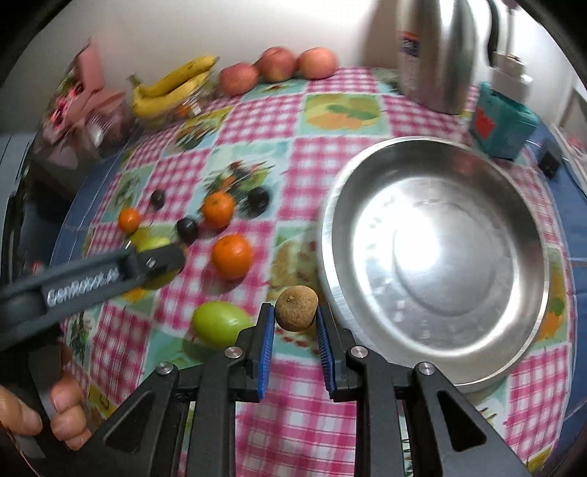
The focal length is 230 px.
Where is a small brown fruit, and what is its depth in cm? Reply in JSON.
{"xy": [296, 305], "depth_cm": 11.7}
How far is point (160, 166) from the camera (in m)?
0.317
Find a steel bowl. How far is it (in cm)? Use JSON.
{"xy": [433, 257], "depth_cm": 17.2}
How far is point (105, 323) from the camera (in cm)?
22.1
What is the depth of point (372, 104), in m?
0.264
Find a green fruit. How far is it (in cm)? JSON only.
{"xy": [217, 321], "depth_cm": 15.8}
